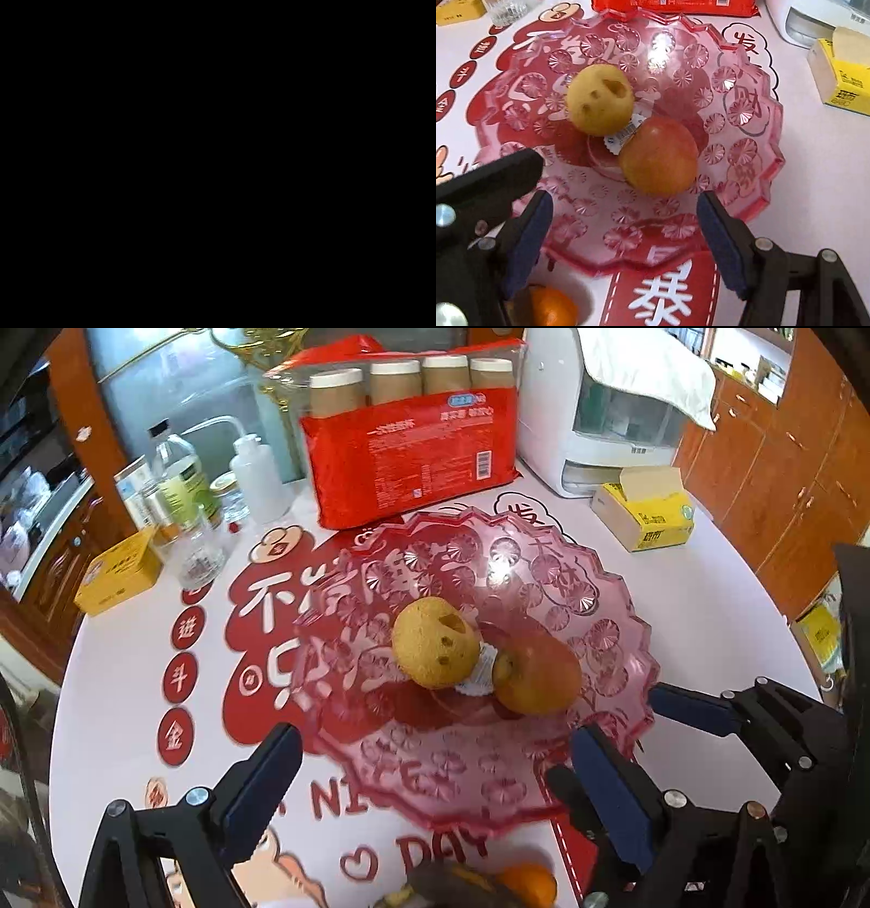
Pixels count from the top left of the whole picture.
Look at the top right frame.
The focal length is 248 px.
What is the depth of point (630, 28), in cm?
27.9
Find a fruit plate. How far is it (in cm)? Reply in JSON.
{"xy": [746, 109], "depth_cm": 21.3}
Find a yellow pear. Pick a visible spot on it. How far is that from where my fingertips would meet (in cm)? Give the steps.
Where the fingertips would meet: at (626, 196), depth ~ 12.9 cm
Yellow pear: at (602, 100), depth ~ 21.4 cm
Forward = object depth - fingertip depth = 21.4 - 12.9 = 8.5 cm
Right of the fingertips ~ -2.1 cm
Down from the fingertips ~ -6.0 cm
Distance = sqrt(forward**2 + right**2 + down**2) = sqrt(8.5**2 + (-2.1)**2 + (-6.0)**2) = 10.6 cm
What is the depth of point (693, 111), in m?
0.261
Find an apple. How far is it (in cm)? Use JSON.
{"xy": [660, 157], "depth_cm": 18.1}
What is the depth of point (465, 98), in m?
0.316
